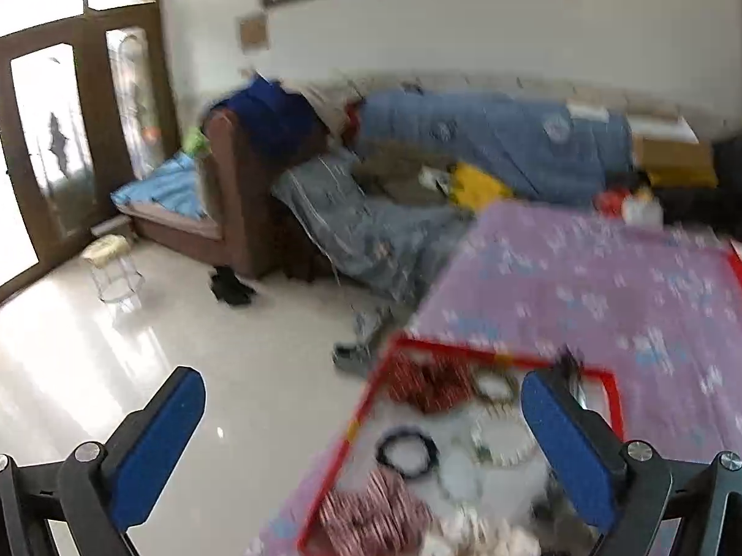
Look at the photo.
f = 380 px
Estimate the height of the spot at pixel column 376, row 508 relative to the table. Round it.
Approximately 0.03 m
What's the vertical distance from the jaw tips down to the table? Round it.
Approximately 0.23 m
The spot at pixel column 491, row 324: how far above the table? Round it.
Approximately 0.00 m
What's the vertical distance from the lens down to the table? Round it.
Approximately 0.32 m
